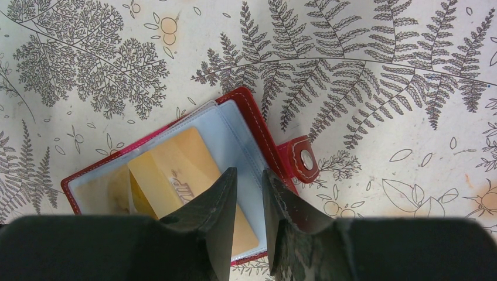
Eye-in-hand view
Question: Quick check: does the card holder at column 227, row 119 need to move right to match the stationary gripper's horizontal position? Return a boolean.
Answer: true

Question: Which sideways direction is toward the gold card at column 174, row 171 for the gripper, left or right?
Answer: left

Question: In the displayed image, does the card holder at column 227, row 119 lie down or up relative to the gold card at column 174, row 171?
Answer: up

